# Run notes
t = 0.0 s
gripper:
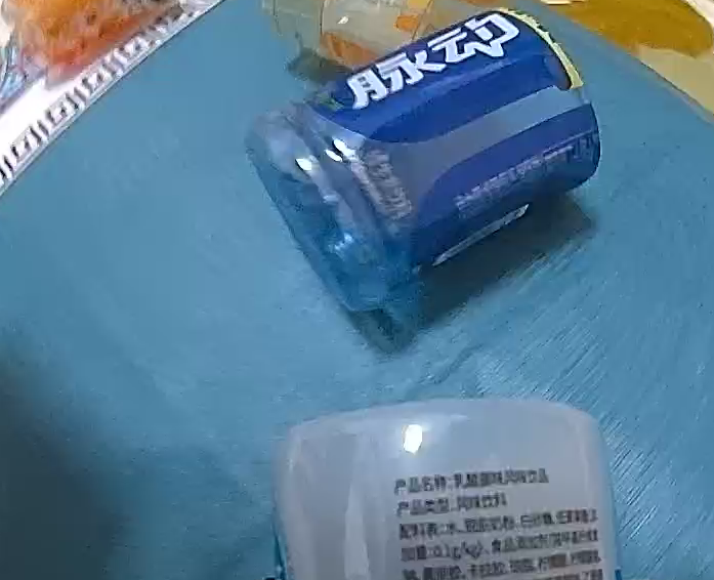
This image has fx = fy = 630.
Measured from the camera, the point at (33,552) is 190 millimeters away.
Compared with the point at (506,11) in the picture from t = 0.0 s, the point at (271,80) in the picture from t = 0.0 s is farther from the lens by 94 millimeters.
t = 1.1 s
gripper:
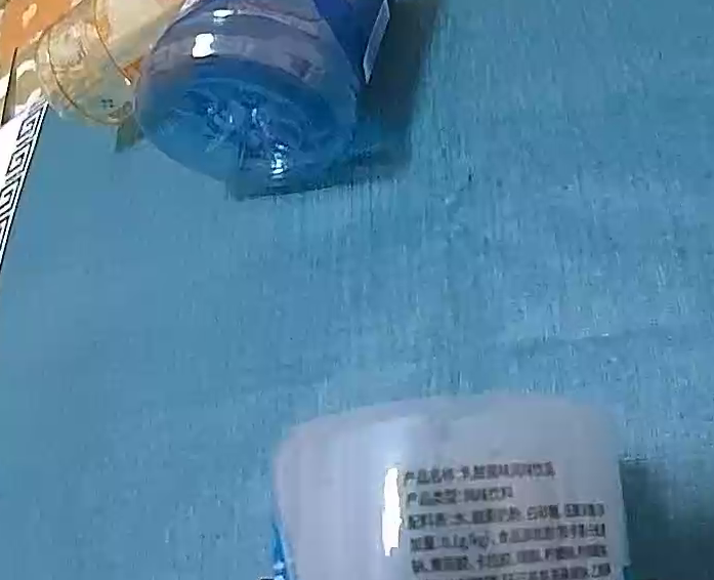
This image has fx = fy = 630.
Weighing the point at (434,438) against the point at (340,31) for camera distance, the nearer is the point at (434,438).
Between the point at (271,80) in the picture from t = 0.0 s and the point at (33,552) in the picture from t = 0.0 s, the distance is 210 millimeters.
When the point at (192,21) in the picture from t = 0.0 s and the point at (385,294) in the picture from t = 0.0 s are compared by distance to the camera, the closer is the point at (385,294) in the picture from t = 0.0 s.
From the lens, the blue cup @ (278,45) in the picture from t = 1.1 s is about 152 millimeters away.
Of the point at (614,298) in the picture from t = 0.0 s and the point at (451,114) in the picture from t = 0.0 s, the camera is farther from the point at (614,298) in the picture from t = 0.0 s.
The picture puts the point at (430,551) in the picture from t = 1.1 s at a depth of 74 millimeters.
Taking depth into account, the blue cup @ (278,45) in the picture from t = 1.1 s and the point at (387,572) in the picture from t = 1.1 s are 128 millimeters apart.
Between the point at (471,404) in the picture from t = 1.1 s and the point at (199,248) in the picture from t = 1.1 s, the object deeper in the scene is the point at (199,248) in the picture from t = 1.1 s.
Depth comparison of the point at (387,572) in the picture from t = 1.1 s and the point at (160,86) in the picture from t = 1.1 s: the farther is the point at (160,86) in the picture from t = 1.1 s.
